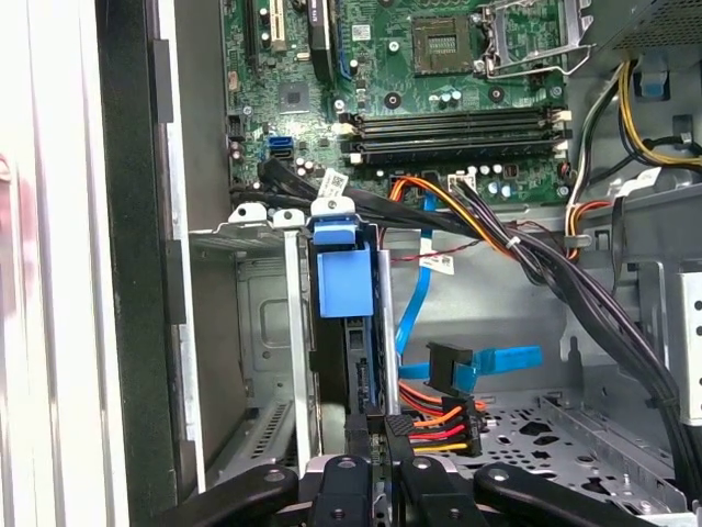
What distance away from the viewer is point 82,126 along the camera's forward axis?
0.335m

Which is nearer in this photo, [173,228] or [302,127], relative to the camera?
[173,228]

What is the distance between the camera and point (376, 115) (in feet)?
1.028

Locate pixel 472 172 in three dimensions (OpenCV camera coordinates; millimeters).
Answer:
(86, -66, 301)

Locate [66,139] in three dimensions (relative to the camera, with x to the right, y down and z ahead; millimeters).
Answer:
(-219, -100, 335)

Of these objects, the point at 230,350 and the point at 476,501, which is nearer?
the point at 476,501

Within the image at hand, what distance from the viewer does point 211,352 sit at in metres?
0.246

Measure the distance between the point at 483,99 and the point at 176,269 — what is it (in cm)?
25.3

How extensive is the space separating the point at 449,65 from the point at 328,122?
0.096m

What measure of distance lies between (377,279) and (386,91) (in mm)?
185

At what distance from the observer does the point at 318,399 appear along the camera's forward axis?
179 mm

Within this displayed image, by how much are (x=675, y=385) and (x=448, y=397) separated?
0.098 m

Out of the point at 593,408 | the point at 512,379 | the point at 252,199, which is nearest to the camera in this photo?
the point at 252,199

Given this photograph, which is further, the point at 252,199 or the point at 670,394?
the point at 252,199

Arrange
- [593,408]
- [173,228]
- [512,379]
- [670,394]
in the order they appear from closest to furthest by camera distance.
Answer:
[173,228]
[670,394]
[593,408]
[512,379]

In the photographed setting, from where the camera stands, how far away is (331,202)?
0.572ft

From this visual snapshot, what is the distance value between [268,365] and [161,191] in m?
0.195

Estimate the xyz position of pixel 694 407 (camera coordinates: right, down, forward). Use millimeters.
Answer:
(137, 55, 170)

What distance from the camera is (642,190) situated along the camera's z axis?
235 mm

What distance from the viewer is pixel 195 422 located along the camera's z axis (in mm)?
165

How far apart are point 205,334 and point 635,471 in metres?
0.227

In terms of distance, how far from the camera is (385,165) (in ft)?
1.016

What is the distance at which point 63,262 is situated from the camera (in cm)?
33.5
